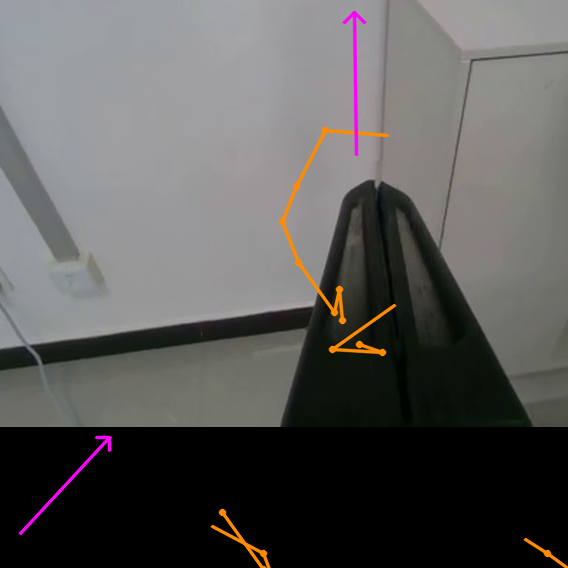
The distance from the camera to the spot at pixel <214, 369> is 1.078 metres.
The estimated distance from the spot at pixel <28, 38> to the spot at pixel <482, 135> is 0.596 metres.
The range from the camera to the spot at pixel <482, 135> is 0.458 metres.
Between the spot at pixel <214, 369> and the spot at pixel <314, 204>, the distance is 0.461 metres.
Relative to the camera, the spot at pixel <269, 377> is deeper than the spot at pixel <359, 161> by 0.219 metres.
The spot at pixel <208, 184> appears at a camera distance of 0.844 metres.
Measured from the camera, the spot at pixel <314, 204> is 0.893 metres away.
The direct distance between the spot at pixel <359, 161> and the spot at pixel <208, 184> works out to 0.266 metres.
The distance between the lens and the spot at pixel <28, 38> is 0.670 metres.
